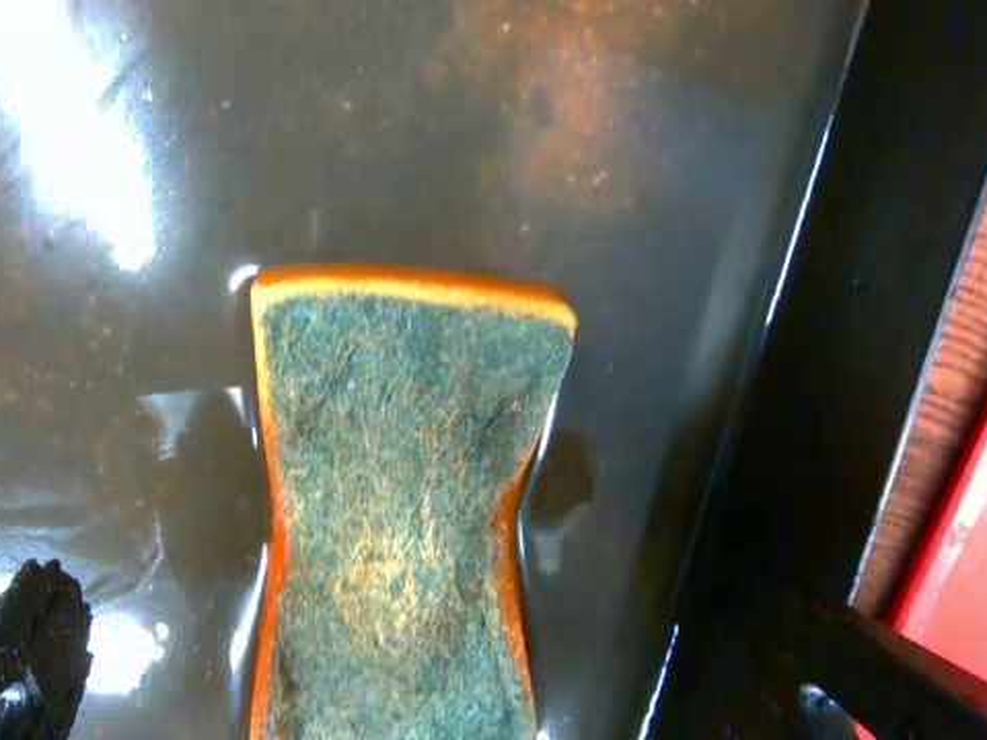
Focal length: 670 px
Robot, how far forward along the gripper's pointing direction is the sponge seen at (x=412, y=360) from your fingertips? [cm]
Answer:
2.8
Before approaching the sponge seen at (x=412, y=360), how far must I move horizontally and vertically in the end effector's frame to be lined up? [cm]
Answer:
left 0.1; up 2.6
